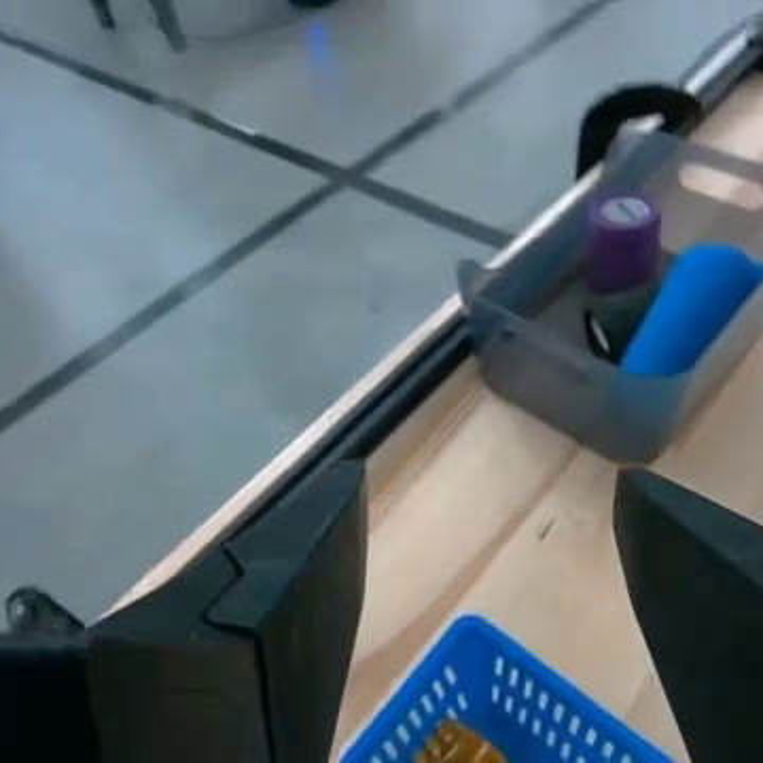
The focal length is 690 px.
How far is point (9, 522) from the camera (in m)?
1.459
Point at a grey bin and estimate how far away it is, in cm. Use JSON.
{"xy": [647, 318], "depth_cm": 37.6}
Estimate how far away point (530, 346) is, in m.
0.356
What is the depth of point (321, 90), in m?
2.679
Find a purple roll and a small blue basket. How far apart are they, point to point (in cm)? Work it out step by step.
Purple roll: at (624, 240), depth ≈ 43.2 cm
Small blue basket: at (511, 711), depth ≈ 28.7 cm
Gap across the image ≈ 24.5 cm
Depth gap = 43.2 − 28.7 = 14.5 cm
Distance = √(gap across the image² + depth gap²) = √(24.5² + 14.5²) = 28.5 cm
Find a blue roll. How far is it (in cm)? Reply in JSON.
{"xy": [694, 312], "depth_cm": 35.9}
